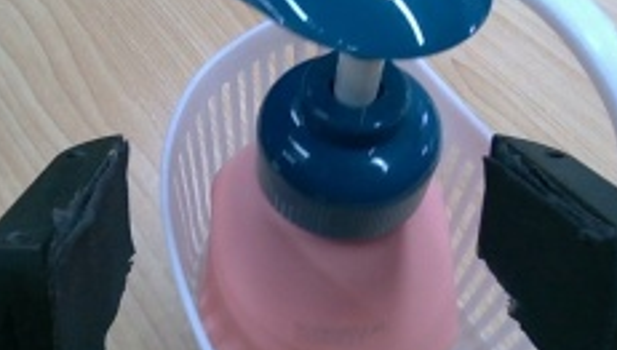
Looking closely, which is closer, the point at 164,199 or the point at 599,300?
the point at 599,300

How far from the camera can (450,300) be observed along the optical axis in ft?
0.490

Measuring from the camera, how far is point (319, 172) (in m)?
0.111

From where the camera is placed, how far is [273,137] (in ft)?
0.378

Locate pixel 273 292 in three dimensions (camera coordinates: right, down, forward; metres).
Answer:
(-0.008, 0.027, 0.135)

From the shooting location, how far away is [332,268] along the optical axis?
127 millimetres

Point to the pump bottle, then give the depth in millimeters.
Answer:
[332,276], 128 millimeters

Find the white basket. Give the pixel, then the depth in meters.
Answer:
[207,126], 0.173 meters

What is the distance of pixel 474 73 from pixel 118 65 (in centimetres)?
18.4

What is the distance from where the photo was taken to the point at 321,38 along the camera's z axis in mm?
84

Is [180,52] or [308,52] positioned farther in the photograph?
[180,52]

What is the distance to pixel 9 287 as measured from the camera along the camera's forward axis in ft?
0.215

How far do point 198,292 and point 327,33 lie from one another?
9.7cm

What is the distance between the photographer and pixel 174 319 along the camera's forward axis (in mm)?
226

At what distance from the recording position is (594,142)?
0.284 meters

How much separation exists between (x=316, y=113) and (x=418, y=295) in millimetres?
55

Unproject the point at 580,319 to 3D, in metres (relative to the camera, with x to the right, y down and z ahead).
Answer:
(0.036, 0.019, 0.081)
